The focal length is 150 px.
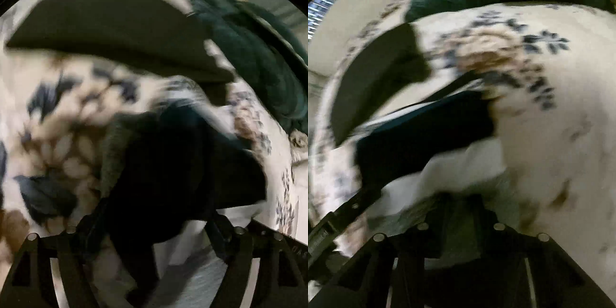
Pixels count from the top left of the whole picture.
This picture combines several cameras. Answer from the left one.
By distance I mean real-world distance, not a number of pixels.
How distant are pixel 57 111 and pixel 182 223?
5.39 inches

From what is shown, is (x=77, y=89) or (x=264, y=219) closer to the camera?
(x=77, y=89)

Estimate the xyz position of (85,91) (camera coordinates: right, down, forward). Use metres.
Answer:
(-0.060, -0.056, 0.112)

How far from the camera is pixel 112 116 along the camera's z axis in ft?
0.400

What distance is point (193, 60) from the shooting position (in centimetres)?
15.7

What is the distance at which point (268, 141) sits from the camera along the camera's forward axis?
28.2cm

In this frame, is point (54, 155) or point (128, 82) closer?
point (54, 155)

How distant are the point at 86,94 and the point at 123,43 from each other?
0.225ft

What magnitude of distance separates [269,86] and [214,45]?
170 millimetres

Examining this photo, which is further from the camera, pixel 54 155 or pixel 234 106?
pixel 234 106

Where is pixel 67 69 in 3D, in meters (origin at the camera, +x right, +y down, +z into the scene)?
(-0.083, -0.083, 0.106)

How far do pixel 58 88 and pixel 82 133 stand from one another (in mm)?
51

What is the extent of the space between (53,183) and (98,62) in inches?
4.77

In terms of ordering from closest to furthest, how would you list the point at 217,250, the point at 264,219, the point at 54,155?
the point at 217,250 → the point at 54,155 → the point at 264,219

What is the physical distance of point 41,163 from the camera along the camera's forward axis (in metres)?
0.085

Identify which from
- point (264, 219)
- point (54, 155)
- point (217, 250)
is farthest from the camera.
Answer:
point (264, 219)

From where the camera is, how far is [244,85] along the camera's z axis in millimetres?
285

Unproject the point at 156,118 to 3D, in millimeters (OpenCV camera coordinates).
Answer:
(2, -34, 136)

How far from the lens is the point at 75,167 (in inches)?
3.98

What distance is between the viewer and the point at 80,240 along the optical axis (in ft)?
0.206

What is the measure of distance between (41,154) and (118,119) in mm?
71

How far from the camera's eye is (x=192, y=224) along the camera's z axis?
0.358ft

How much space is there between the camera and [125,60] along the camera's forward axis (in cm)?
13.3
